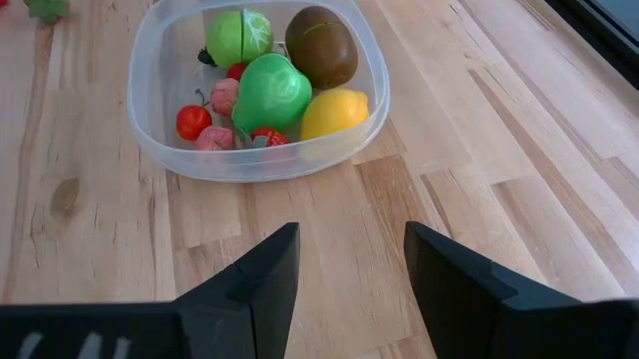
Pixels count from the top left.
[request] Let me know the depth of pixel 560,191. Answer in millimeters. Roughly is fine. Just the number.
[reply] 234
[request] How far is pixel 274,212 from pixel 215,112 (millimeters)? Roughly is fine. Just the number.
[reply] 89
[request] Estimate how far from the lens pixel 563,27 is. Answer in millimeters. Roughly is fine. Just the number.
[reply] 328
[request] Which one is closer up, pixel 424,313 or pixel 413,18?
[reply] pixel 424,313
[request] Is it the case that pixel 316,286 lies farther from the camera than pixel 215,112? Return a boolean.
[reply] false
